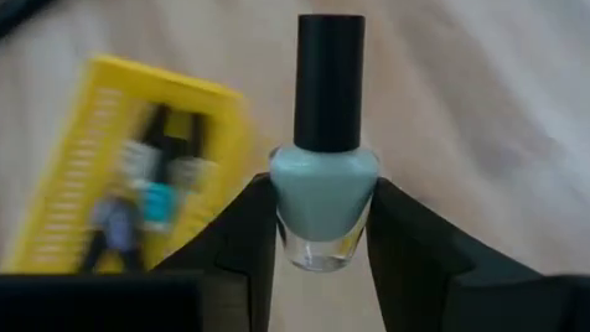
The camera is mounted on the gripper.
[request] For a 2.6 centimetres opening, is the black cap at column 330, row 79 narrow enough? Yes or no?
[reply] yes
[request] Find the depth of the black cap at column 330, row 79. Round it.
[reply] 9 centimetres
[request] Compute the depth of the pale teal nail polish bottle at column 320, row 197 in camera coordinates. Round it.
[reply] 9 centimetres
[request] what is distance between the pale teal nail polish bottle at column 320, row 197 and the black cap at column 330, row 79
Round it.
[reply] 3 centimetres
